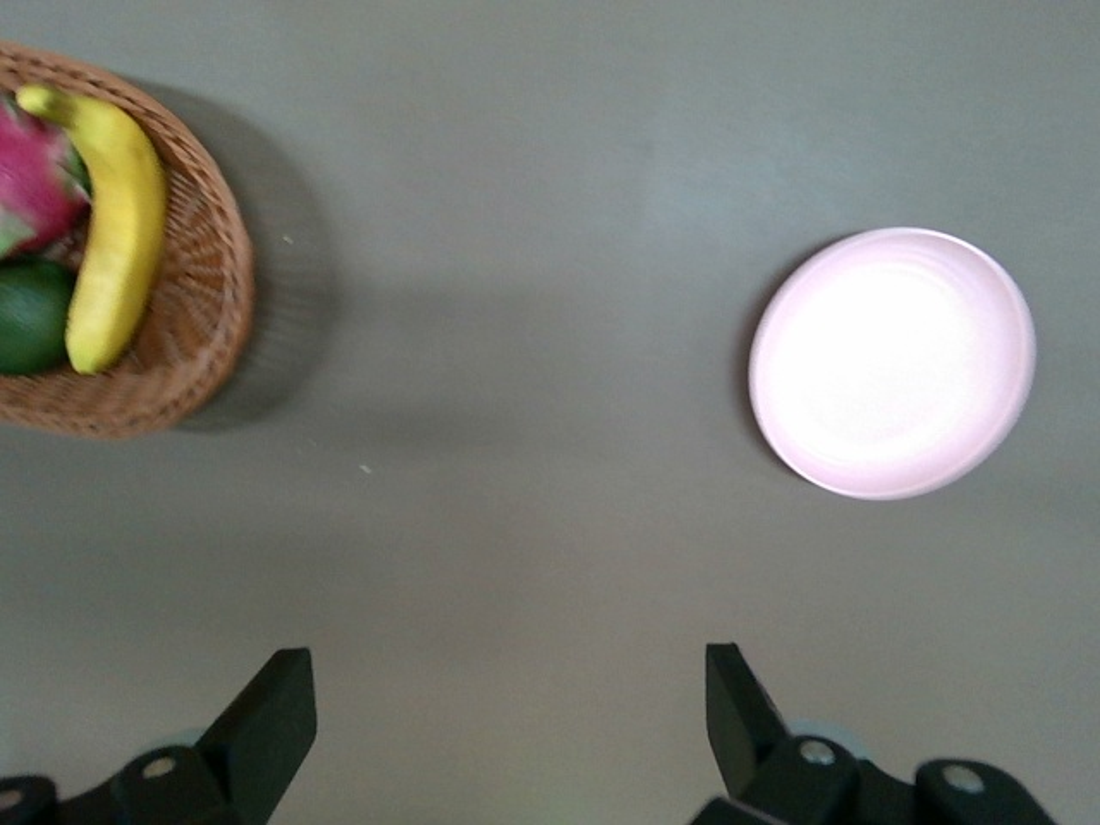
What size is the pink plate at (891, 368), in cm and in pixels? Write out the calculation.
Physical span ≈ 20.2 cm
Edge pixels: (750, 364), (1033, 364)
Span in pixels = 1033 − 750 = 283 px
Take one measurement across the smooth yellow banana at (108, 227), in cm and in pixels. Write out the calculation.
Physical span ≈ 16.0 cm
Edge pixels: (83, 96), (131, 339)
Span in pixels = √((131 − 83)² + (339 − 96)²) = 248 px
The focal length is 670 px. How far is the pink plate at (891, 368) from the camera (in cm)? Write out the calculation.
Distance = focal length × physical span ÷ span in pixels = 670 × 20.2 ÷ 283 = 47.8 cm
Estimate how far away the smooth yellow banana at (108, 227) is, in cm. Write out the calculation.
Distance = focal length × physical span ÷ span in pixels = 670 × 16.0 ÷ 248 = 43.2 cm
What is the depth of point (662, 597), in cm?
55.5
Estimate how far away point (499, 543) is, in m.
0.55
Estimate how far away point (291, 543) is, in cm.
55.3
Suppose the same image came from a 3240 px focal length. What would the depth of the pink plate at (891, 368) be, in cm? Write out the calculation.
Distance = focal length × physical span ÷ span in pixels = 3240 × 20.2 ÷ 283 = 231.3 cm
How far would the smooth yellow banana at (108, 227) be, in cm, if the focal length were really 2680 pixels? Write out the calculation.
Distance = focal length × physical span ÷ span in pixels = 2680 × 16.0 ÷ 248 = 172.9 cm
